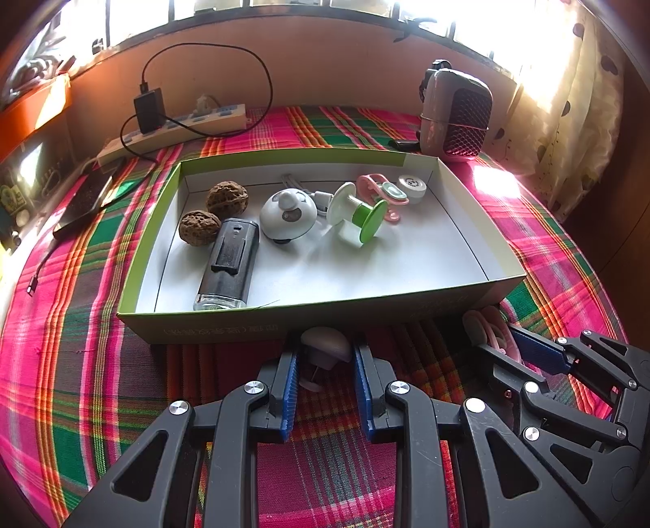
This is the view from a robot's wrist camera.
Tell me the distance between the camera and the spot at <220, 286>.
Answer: Approximately 119 mm.
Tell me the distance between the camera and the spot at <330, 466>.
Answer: About 92 mm.
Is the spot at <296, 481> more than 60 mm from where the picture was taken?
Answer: Yes.
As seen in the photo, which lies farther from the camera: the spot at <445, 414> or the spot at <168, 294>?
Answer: the spot at <168, 294>
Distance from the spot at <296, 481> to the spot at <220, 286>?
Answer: Estimated: 103 mm.
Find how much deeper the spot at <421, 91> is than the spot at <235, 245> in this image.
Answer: The spot at <421, 91> is 147 mm farther back.
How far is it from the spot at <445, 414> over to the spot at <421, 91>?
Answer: Straight line: 409 mm.
